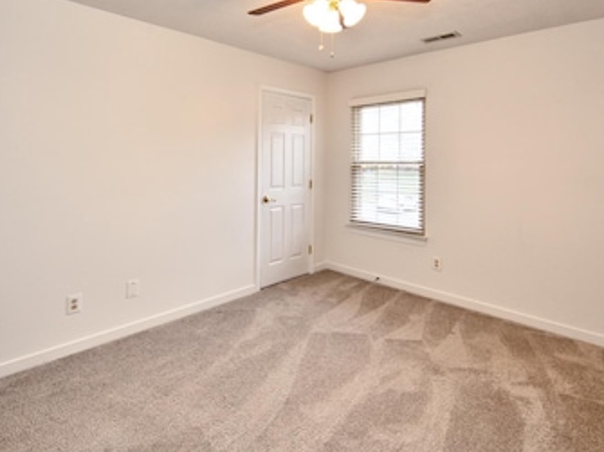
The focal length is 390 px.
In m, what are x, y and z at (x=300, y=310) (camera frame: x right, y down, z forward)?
(-0.03, 0.71, 3.67)

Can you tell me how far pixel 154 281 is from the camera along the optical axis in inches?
129

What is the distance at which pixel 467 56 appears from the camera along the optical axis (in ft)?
11.2

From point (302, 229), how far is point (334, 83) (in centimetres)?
177

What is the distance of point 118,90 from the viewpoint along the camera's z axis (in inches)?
109

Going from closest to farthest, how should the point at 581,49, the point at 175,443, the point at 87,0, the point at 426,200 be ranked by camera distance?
the point at 175,443
the point at 87,0
the point at 581,49
the point at 426,200

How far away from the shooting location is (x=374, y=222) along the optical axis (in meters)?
4.41

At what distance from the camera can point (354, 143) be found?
4.41 meters

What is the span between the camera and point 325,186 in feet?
15.6

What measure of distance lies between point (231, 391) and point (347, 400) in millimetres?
673

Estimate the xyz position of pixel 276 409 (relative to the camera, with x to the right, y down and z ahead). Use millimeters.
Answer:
(-151, 968, 2328)

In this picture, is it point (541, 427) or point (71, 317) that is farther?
point (71, 317)

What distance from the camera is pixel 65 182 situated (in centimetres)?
265

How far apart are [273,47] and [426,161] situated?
188cm

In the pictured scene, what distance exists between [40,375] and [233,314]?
56.8 inches

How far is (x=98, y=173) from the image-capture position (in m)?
2.80

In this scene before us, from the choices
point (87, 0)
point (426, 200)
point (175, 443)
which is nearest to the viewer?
point (175, 443)

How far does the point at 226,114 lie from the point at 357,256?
2196 millimetres

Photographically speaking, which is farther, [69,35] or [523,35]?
[523,35]

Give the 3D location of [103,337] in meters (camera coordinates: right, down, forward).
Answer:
(-1.48, 0.78, 3.00)

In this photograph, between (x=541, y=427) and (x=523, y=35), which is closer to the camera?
(x=541, y=427)

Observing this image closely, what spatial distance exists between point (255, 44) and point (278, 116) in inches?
33.8

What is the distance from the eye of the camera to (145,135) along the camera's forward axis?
3004 mm
